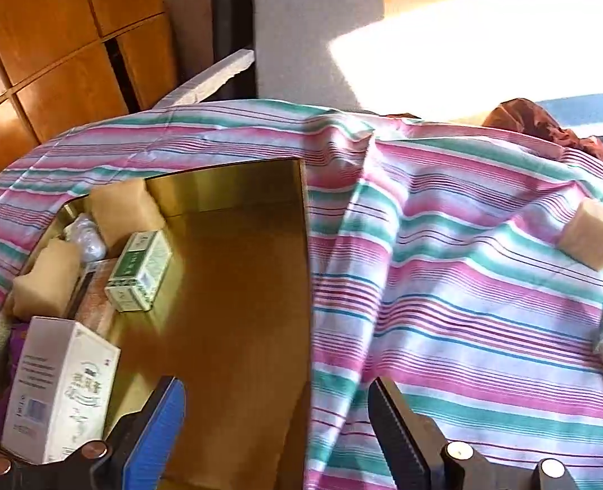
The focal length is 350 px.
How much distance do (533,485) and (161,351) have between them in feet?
0.828

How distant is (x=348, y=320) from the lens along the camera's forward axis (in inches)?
9.52

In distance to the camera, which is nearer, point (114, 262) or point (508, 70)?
point (114, 262)

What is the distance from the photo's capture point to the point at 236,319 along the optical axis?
0.847 feet

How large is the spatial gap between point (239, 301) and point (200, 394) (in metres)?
0.082

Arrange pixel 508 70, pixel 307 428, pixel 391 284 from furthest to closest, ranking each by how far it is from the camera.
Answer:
pixel 508 70
pixel 391 284
pixel 307 428

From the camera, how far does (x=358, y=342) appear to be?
0.231 meters

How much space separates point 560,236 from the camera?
0.941 ft

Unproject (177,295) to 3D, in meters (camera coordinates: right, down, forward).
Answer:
(-0.106, 0.042, 0.280)

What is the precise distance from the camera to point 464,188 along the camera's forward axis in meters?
0.347

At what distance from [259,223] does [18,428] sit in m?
0.269

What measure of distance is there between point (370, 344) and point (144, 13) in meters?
1.402

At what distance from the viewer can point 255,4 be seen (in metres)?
0.832

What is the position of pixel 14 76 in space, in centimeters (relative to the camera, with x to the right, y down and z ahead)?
(-76.8, -50.8, 62.5)

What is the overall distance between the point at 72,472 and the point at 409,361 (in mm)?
210

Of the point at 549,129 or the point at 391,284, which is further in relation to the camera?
the point at 549,129

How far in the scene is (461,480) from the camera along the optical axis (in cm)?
5.9

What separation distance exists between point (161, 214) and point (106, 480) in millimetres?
327

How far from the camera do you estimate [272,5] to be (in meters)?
0.819

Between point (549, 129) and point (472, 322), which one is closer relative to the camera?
point (472, 322)

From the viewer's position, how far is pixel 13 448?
0.130 m

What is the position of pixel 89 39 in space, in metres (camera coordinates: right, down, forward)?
(-0.664, -0.709, 0.833)

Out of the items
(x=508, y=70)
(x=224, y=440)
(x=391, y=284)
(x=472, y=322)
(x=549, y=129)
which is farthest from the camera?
(x=508, y=70)
